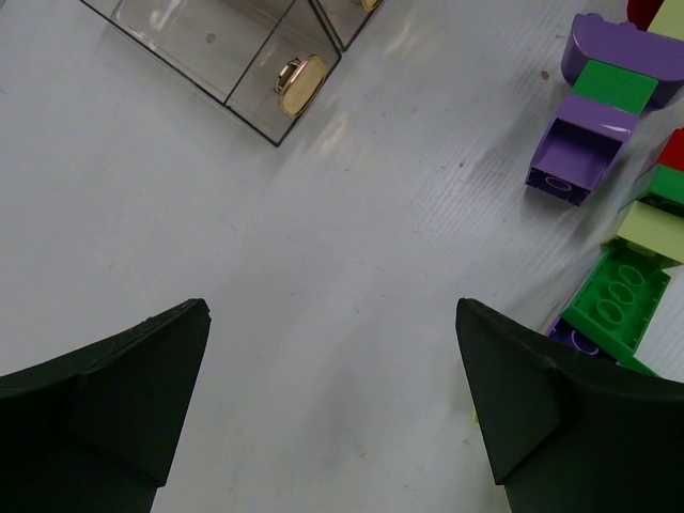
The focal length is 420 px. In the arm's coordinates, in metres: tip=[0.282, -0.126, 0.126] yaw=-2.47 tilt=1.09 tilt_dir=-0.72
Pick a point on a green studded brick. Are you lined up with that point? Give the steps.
Green studded brick: at (618, 88)
Where the gripper would land if it went straight down: (399, 318)
Error right in the picture ≈ 0.116 m
Error up in the picture ≈ 0.101 m
Picture right, in the arm's axes = (cos(yaw), sin(yaw)) = (cos(-2.47), sin(-2.47)) = (-0.783, -0.622)
Picture up, in the arm's axes = (-sin(yaw), cos(yaw)) = (0.622, -0.783)
Move = error right × picture right + error up × picture up = 0.116 × (-0.783, -0.622) + 0.101 × (0.622, -0.783) = (-0.028, -0.151) m
Target = tip + move = (0.282, -0.126) + (-0.028, -0.151) = (0.254, -0.277) m
Distance to move = √((-0.028)² + (-0.151)²) = 0.154 m
Lined up (within 0.02 m)? 0.154 ≥ 0.02, so no
